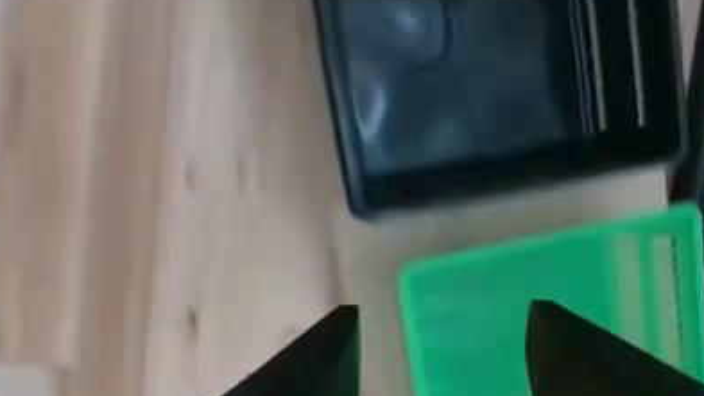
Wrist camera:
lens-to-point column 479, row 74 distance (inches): 12
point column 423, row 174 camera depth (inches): 10
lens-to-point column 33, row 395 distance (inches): 12
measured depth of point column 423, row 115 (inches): 11
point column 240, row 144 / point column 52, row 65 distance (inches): 4
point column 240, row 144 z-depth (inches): 13
